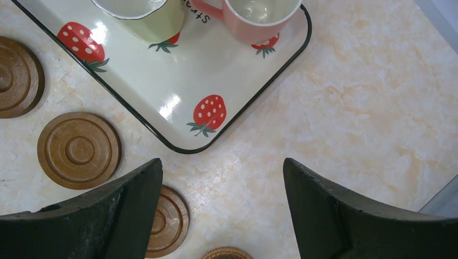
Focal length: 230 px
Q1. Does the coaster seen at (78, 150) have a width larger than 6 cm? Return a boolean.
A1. True

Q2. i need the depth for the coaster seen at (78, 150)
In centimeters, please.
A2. Approximately 32.5 cm.

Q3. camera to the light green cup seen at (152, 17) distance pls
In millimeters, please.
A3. Approximately 218 mm.

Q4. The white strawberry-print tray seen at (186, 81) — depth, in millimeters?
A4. Approximately 329 mm.

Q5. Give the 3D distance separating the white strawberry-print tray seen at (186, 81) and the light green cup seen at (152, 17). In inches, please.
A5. Approximately 4.6 in.

